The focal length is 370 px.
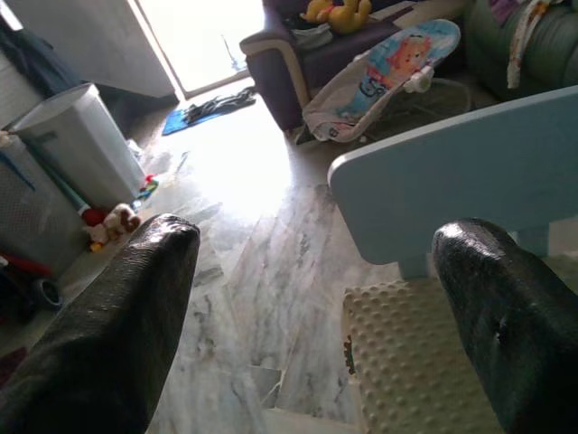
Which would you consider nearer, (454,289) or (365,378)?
(454,289)

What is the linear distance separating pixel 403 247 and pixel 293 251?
0.753m

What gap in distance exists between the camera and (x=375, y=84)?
1524mm

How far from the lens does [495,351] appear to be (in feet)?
0.241

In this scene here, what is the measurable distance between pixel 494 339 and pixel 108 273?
0.252 feet

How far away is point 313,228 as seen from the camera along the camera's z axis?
1339mm

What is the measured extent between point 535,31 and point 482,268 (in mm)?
1372

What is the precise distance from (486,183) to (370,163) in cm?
16.5

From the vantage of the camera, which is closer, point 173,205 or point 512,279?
point 512,279

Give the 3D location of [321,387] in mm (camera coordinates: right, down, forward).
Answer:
(71, 425, 931)

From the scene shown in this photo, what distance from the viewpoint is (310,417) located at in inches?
35.07

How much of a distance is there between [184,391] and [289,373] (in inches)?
12.07

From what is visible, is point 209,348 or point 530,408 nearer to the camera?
point 530,408

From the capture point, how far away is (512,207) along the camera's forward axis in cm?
52.3

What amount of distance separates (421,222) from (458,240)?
0.462 metres

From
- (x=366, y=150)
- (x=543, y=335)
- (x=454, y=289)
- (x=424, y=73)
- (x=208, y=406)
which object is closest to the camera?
(x=543, y=335)

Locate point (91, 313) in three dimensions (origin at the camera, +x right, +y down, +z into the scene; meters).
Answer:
(-0.033, 0.015, 0.061)

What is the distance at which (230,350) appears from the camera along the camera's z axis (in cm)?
108.1

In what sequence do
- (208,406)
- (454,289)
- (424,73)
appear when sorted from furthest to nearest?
(424,73) > (208,406) > (454,289)

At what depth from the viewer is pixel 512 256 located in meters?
0.074

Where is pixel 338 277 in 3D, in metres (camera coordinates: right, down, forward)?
(0.139, 0.181, 1.152)

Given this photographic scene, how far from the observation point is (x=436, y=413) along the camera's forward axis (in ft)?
1.434

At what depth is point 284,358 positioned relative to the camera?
3.329ft
